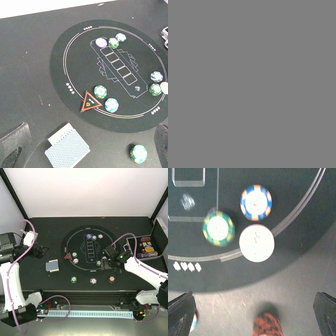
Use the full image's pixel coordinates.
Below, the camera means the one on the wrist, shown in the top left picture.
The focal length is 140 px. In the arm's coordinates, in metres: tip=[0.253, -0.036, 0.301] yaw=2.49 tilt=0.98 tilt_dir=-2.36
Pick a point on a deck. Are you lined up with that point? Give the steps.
Deck: at (67, 146)
Going straight down, the gripper lands at: (71, 153)
Gap right in the image ≈ -0.010 m
Gap up in the image ≈ 0.015 m
Image right, in the arm's axes = (cos(yaw), sin(yaw)) = (cos(2.49), sin(2.49)) = (-0.795, 0.606)
Image up, in the arm's axes = (-sin(yaw), cos(yaw)) = (-0.606, -0.795)
Move = gap right × image right + gap up × image up = -0.010 × (-0.795, 0.606) + 0.015 × (-0.606, -0.795) = (-0.001, -0.018) m
Target = tip + move = (0.253, -0.036) + (-0.001, -0.018) = (0.252, -0.054) m
Distance to move = √((-0.001)² + (-0.018)²) = 0.018 m
Lined up (within 0.02 m)? 0.018 < 0.02, so yes
